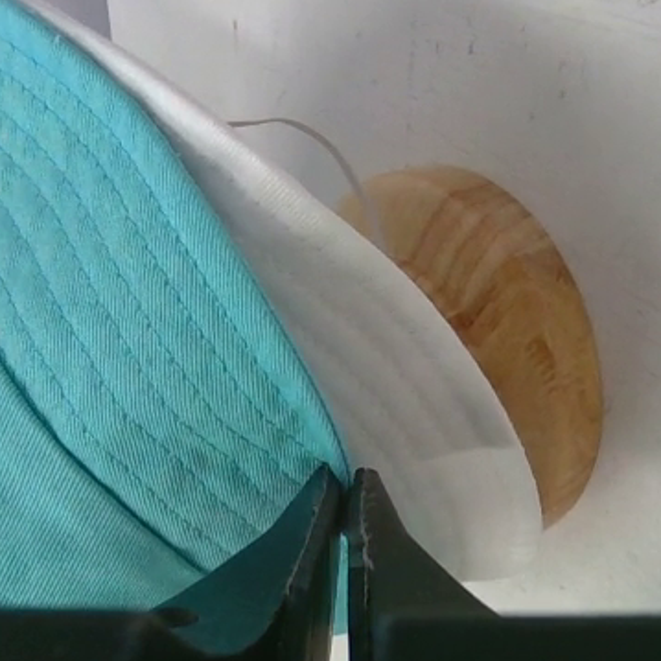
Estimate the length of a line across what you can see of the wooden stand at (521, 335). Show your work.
Physical size: about 11.7 cm
Opposite edges: (423, 168), (594, 460)
Size in pixels = sqrt((594 - 423)^2 + (460 - 168)^2) = 338 px
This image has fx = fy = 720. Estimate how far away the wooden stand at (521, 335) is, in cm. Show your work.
Depth = focal length * physical size / size in pixels = 720 * 11.7 / 338 = 24.9 cm
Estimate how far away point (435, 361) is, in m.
0.167
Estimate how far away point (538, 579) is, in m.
0.295
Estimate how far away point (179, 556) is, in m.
0.173
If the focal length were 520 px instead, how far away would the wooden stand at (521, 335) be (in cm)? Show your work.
Depth = focal length * physical size / size in pixels = 520 * 11.7 / 338 = 18.0 cm
